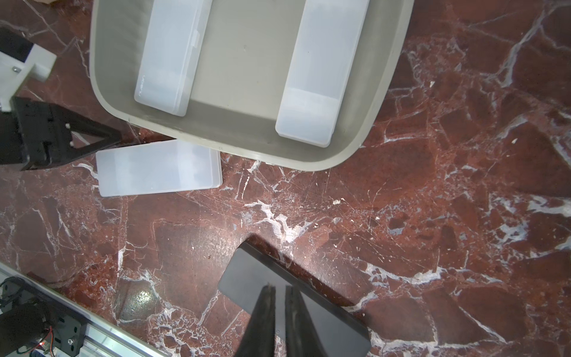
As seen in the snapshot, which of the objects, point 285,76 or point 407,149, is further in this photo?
point 285,76

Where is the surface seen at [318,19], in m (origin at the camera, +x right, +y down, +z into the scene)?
(0.044, -0.169, 0.228)

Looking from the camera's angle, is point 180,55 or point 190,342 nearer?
point 180,55

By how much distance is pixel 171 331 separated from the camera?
12.74 inches

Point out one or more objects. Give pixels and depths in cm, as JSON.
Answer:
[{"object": "black pencil case", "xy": [324, 321], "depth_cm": 24.5}, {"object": "storage box", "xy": [383, 92], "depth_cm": 18.6}]

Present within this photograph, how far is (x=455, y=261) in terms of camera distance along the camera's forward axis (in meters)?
0.235

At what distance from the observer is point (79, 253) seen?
1.173 ft

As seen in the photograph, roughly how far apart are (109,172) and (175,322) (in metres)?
0.244

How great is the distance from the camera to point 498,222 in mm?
224

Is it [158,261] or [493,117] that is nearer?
[493,117]

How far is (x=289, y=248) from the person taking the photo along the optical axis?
0.277 meters

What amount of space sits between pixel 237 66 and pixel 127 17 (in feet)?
0.546

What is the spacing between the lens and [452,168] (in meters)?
0.231

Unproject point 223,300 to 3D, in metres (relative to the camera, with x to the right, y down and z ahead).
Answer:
(-0.084, 0.170, 0.301)

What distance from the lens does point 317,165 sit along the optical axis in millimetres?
203

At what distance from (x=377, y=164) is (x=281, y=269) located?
0.579 ft

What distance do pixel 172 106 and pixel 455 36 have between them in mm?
349

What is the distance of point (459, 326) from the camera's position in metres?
0.238
